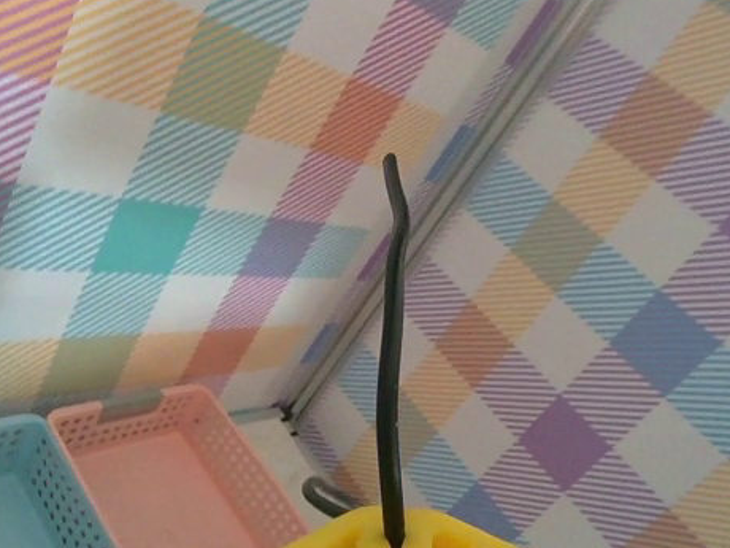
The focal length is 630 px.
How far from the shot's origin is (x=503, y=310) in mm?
815

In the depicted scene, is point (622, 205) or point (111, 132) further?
point (622, 205)

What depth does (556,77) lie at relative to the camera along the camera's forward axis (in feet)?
2.544

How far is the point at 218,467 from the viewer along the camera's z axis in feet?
2.599

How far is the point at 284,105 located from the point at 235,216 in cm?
13.2

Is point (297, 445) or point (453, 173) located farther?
point (297, 445)

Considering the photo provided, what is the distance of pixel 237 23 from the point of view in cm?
51.9

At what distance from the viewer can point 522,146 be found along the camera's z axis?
802 millimetres

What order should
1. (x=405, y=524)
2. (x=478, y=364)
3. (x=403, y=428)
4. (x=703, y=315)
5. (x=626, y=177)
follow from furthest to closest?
(x=403, y=428) > (x=478, y=364) > (x=626, y=177) > (x=703, y=315) > (x=405, y=524)

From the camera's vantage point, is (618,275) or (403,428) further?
(403,428)

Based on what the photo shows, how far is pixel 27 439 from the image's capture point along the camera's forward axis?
643 mm

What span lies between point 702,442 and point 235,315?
56.3 cm

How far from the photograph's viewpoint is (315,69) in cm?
59.9

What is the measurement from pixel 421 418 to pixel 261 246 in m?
0.356

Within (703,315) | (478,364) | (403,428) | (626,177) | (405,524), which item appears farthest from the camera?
(403,428)

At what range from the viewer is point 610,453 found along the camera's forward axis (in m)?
0.720

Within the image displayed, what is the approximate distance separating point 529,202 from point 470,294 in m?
0.146

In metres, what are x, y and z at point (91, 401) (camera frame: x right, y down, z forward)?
(-0.317, 0.148, 0.727)

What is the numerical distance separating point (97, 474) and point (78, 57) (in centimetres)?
47.3

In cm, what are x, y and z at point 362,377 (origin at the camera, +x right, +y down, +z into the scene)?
(-0.3, 16.1, 96.2)

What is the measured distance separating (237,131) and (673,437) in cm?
57.0

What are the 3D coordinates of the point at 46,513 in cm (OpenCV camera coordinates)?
(-32.6, 24.6, 63.6)

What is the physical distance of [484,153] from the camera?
816 millimetres
